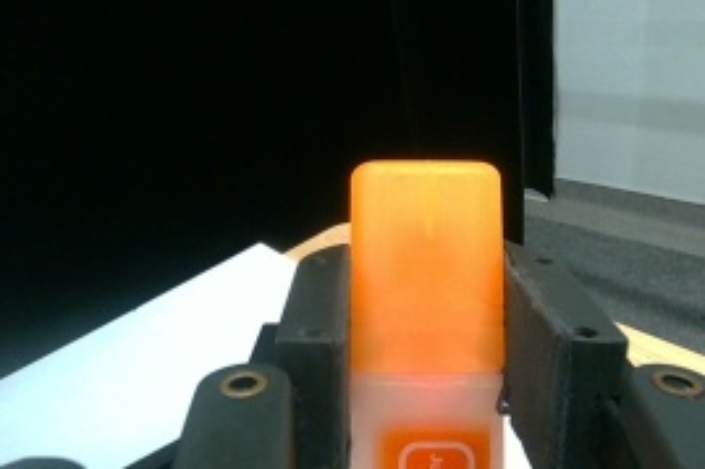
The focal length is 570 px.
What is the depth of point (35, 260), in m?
0.785
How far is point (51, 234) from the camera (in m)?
0.791
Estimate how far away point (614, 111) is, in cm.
156.8
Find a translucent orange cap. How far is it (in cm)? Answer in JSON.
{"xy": [425, 203], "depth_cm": 9.2}
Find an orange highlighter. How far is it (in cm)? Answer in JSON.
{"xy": [425, 349], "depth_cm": 9.1}
